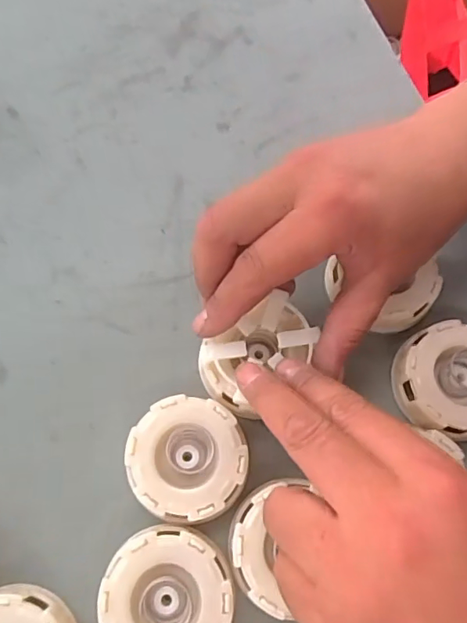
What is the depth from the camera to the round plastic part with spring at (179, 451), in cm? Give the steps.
Edge pixels: (185, 394), (185, 523)
Physical size parallel to the image plane ≈ 6.7 cm
Size in pixels = 523 - 394 = 129 px
Focal length ≈ 500 px
Distance = focal length × physical size / size in pixels = 500 × 6.7 / 129 = 26.0 cm
